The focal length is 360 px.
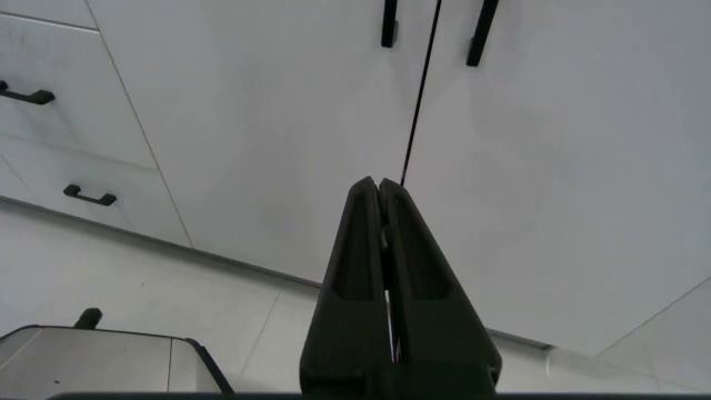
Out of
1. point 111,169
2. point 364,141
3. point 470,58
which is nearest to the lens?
point 470,58

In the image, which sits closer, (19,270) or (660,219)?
(660,219)

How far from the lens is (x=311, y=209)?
562mm

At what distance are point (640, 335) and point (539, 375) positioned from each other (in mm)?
213

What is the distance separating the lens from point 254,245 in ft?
2.189

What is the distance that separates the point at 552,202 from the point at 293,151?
326 mm

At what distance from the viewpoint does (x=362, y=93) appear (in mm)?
403

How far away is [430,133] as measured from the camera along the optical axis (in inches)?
15.93

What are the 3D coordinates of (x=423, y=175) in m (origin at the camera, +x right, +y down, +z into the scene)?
(0.085, -0.034, 0.447)

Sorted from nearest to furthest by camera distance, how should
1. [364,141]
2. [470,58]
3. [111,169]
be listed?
[470,58] < [364,141] < [111,169]

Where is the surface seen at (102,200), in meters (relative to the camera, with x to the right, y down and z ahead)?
(-0.468, -0.004, 0.670)

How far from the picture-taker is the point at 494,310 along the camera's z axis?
2.007 ft

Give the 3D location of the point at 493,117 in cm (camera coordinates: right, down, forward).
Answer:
(14.1, -8.7, 36.8)

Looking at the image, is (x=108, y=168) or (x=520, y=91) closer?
(x=520, y=91)

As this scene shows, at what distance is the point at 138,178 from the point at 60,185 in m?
0.228

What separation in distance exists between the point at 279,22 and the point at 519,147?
280 millimetres

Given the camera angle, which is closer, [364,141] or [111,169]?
[364,141]

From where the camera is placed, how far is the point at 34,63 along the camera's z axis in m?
0.491

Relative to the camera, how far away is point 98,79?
478 millimetres

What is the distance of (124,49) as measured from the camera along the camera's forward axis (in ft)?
1.417

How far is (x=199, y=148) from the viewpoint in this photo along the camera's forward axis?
20.53 inches

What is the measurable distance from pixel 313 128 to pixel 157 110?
0.731ft

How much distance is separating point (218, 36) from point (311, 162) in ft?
0.611
